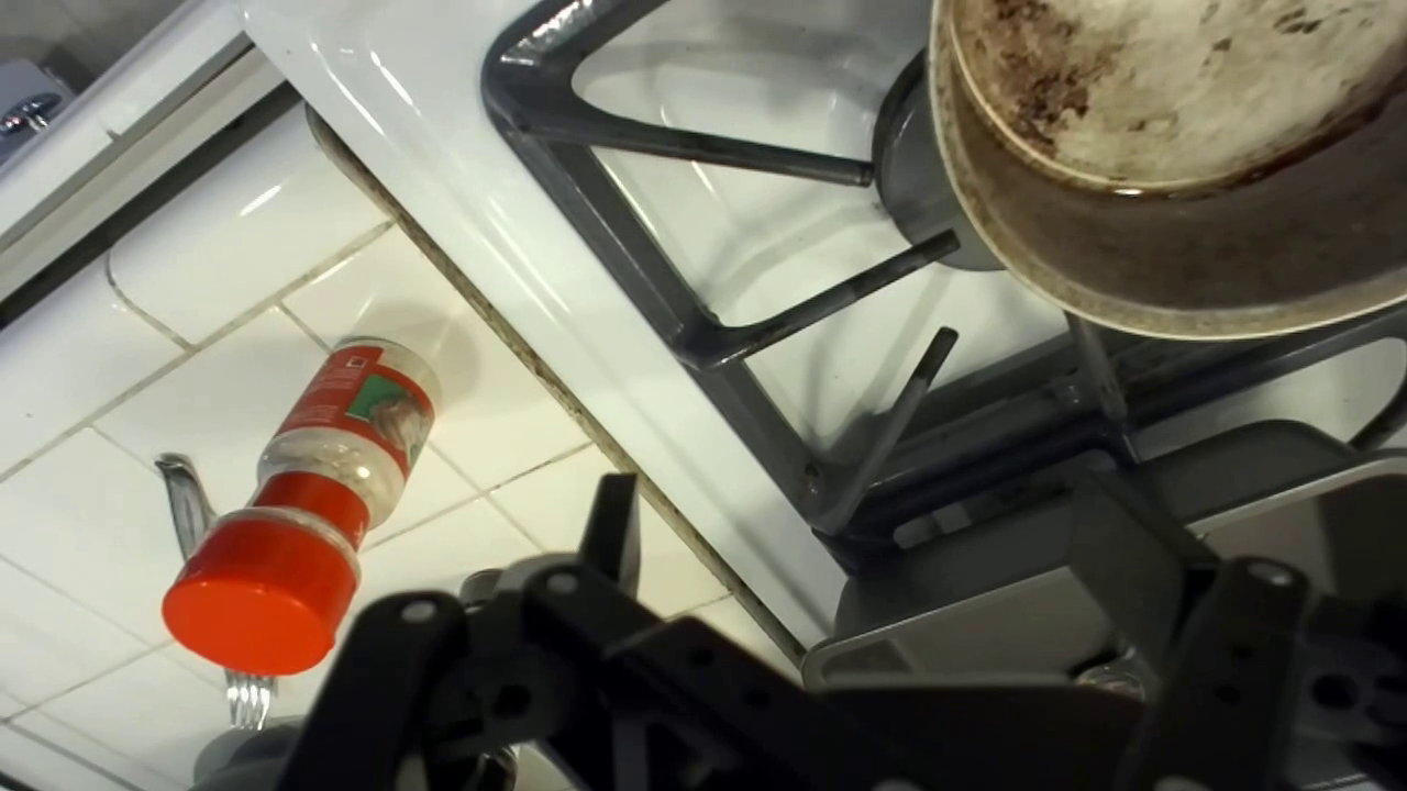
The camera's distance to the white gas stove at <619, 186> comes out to 28.1 centimeters.
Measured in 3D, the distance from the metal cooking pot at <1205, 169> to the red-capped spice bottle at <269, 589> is 28.2 centimeters.
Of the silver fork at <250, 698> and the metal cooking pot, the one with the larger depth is the silver fork.
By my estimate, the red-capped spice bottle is 21.2 centimeters from the camera.
